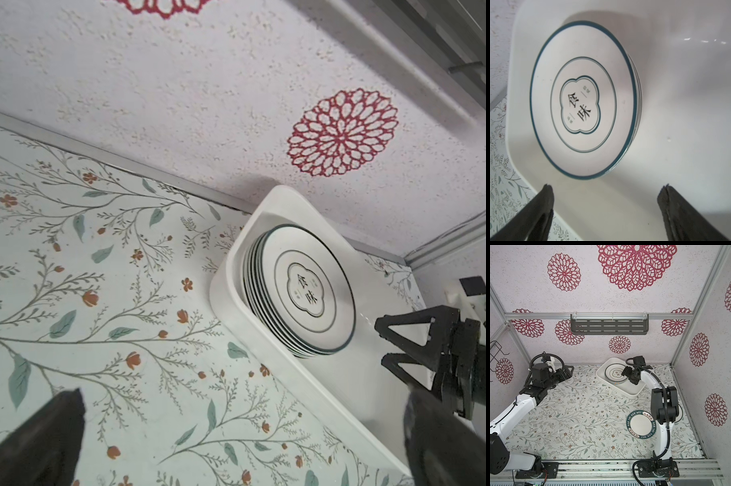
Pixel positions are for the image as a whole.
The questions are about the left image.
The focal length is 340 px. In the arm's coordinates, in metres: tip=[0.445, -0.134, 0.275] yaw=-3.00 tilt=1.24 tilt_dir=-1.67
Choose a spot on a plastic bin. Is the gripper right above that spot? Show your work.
Plastic bin: pixel (226, 283)
Spot straight below the gripper: (56, 477)
Error right in the picture ≈ 0.109 m
Error up in the picture ≈ 0.164 m
Picture right, in the arm's axes = (cos(yaw), sin(yaw)) = (cos(-3.00), sin(-3.00)) = (-0.990, -0.141)
Picture up, in the arm's axes = (-sin(yaw), cos(yaw)) = (0.141, -0.990)
Move = error right * picture right + error up * picture up = 0.109 * (-0.990, -0.141) + 0.164 * (0.141, -0.990) = (-0.085, -0.178) m
New position = tip + move = (0.445, -0.134) + (-0.085, -0.178) = (0.360, -0.312) m
Distance to move = sqrt((-0.085)^2 + (-0.178)^2) = 0.197 m
Lined up (within 0.02 m)? 0.197 >= 0.02, so no
